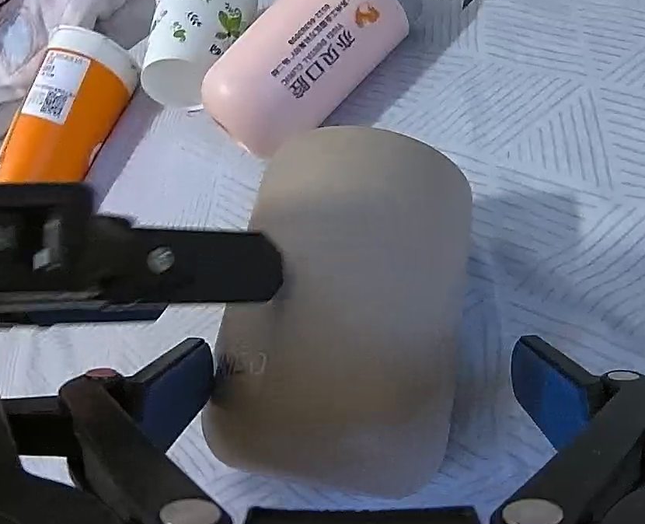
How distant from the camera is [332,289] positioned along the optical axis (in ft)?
0.436

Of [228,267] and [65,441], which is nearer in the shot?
[65,441]

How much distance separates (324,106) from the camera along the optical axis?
0.276m

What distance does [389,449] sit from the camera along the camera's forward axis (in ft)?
0.422

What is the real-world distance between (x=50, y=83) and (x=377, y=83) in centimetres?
23.3

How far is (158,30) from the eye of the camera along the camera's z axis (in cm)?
33.8

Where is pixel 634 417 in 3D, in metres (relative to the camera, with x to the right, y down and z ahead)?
(0.048, 0.025, 0.078)

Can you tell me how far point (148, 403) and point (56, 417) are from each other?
2.2 cm

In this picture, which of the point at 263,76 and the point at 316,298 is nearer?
the point at 316,298

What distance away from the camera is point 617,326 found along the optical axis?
0.178 meters

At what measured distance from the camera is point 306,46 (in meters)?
0.259

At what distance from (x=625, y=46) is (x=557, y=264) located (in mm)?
116

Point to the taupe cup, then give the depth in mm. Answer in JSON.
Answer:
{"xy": [352, 301], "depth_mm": 132}

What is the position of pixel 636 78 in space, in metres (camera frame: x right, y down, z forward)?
(0.136, -0.078, 0.217)

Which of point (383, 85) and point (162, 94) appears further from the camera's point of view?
point (162, 94)

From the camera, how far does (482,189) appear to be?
0.762 feet

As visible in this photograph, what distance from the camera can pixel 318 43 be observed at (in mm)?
260

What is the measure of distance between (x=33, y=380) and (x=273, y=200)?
0.860 ft
